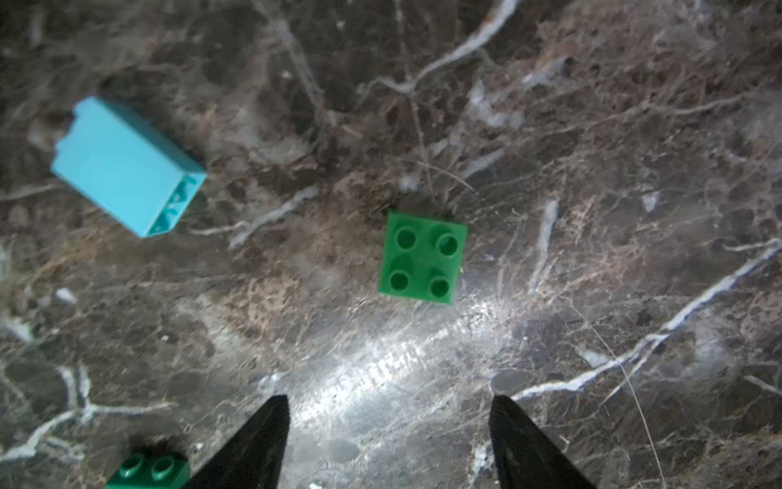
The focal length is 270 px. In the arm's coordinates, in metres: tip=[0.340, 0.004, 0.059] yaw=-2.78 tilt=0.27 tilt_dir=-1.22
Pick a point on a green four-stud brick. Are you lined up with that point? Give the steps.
Green four-stud brick: pixel (422, 258)
Spot straight below the gripper: (387, 339)
Error right in the picture ≈ 0.013 m
Error up in the picture ≈ 0.044 m
Picture right, in the arm's axes = (cos(yaw), sin(yaw)) = (cos(-2.78), sin(-2.78)) = (-0.935, -0.354)
Picture up, in the arm's axes = (-sin(yaw), cos(yaw)) = (0.354, -0.935)
Move = error right * picture right + error up * picture up = 0.013 * (-0.935, -0.354) + 0.044 * (0.354, -0.935) = (0.003, -0.046) m
Goal = tip + move = (0.340, 0.004) + (0.003, -0.046) = (0.343, -0.042) m
Length of the move = sqrt(0.003^2 + (-0.046)^2) = 0.046 m
Lined up (within 0.02 m)? 0.046 >= 0.02, so no
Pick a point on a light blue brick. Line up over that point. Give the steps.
Light blue brick: pixel (128, 166)
Spot straight below the gripper: (387, 339)
Error right in the picture ≈ -0.099 m
Error up in the picture ≈ 0.077 m
Picture right, in the arm's axes = (cos(yaw), sin(yaw)) = (cos(-2.78), sin(-2.78)) = (-0.935, -0.354)
Picture up, in the arm's axes = (-sin(yaw), cos(yaw)) = (0.354, -0.935)
Move = error right * picture right + error up * picture up = -0.099 * (-0.935, -0.354) + 0.077 * (0.354, -0.935) = (0.120, -0.037) m
Goal = tip + move = (0.340, 0.004) + (0.120, -0.037) = (0.460, -0.033) m
Length of the move = sqrt(0.120^2 + (-0.037)^2) = 0.126 m
Lined up before the move (within 0.02 m)? 0.126 >= 0.02, so no
